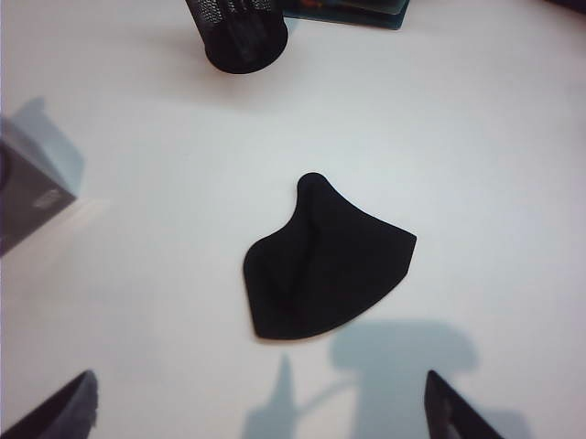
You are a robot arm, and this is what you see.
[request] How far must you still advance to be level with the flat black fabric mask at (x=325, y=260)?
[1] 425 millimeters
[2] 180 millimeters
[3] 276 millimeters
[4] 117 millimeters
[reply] 2
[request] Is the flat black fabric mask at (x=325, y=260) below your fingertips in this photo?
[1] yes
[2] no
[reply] 2
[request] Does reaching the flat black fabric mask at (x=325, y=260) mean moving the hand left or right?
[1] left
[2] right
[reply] 2
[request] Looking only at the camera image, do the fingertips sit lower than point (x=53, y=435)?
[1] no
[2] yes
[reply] 1
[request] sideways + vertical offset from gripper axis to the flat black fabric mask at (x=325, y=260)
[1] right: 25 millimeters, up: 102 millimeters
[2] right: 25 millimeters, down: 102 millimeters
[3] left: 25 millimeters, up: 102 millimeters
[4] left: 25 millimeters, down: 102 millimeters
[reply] 2
